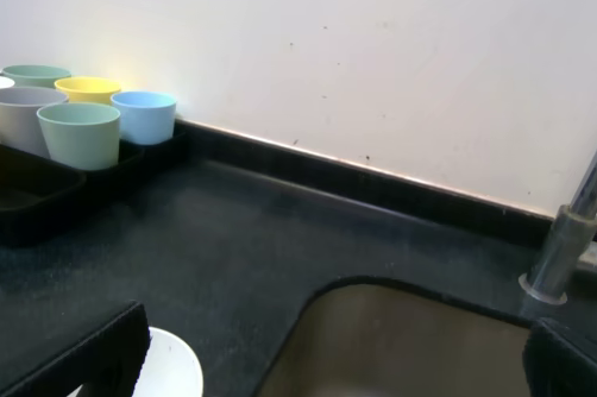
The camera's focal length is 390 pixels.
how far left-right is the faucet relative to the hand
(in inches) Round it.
9 inches to the right.

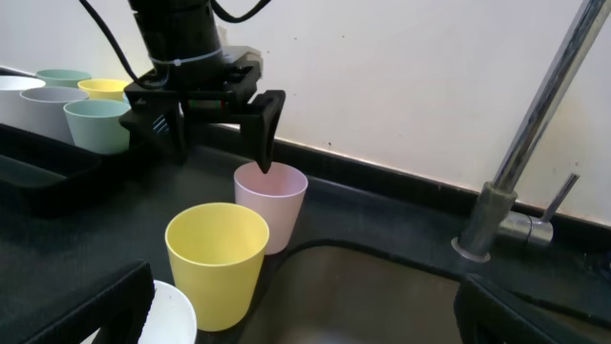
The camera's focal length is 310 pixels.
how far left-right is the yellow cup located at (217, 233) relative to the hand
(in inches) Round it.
3 inches to the left.

